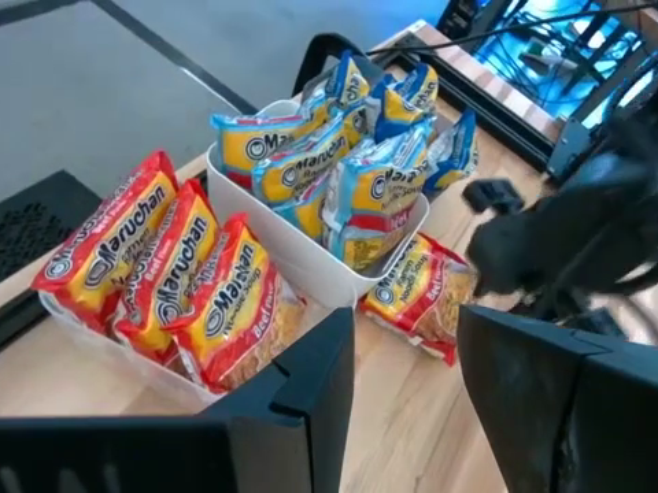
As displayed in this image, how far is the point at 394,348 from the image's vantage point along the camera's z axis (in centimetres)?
44.8

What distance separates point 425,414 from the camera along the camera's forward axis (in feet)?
1.375

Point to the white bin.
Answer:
(326,163)

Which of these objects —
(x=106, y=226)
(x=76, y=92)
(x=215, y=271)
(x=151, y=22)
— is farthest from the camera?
(x=151, y=22)

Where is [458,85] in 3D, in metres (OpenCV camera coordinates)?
(0.231, -0.287, 0.776)

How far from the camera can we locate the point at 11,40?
1522 millimetres

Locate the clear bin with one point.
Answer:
(163, 280)

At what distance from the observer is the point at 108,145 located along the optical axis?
1434 millimetres

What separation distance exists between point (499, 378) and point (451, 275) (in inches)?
16.43

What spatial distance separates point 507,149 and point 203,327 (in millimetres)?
613

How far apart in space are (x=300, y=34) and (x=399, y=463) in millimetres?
2102

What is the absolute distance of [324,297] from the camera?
42.2 cm

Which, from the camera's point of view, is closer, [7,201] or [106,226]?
[106,226]

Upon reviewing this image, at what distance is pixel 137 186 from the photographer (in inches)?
12.90

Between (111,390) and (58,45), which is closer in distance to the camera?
(111,390)

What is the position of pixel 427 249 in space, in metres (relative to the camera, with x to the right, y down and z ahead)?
(0.111, 0.004, 0.495)

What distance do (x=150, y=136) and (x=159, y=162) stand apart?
4.182 ft

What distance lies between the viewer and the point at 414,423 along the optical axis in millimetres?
410

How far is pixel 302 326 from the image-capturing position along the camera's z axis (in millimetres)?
420
